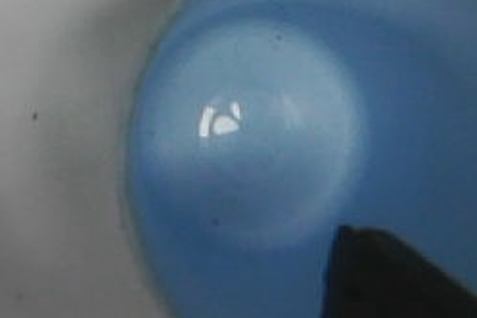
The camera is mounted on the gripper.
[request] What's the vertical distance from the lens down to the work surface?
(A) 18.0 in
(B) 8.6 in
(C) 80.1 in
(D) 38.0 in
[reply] B
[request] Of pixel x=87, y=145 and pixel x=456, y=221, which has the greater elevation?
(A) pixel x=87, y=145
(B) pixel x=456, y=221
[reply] B
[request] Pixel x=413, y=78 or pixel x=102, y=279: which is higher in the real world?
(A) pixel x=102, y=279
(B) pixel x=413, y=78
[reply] B
